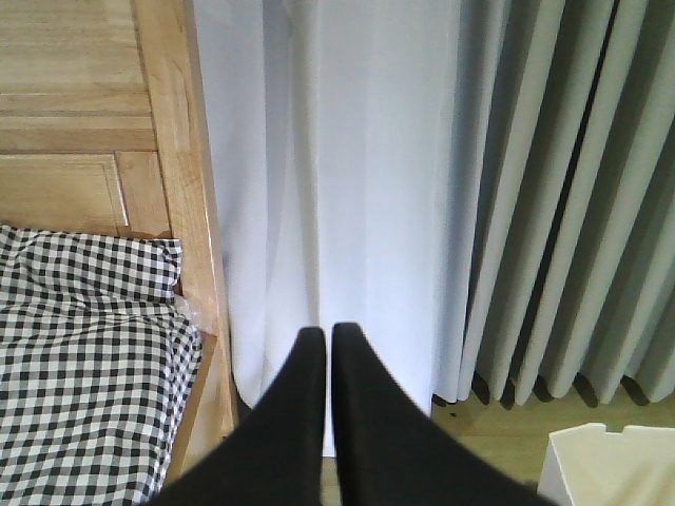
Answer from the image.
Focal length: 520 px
Operator: Would you say pixel x=155, y=156 is behind pixel x=345, y=222, depth-wise, from the camera's view? Return a boolean.
Robot: False
Operator: Is pixel x=495, y=21 farther from the camera than pixel x=392, y=341, or is it the other way around? Tell me briefly.
Robot: Measured from the camera, the farther of pixel x=495, y=21 and pixel x=392, y=341 is pixel x=392, y=341.
Operator: Tell me the distance from the viewpoint to pixel x=161, y=254. (in cm) Tell me briefly.
Robot: In camera coordinates, pixel x=161, y=254 has a depth of 83.5 cm.
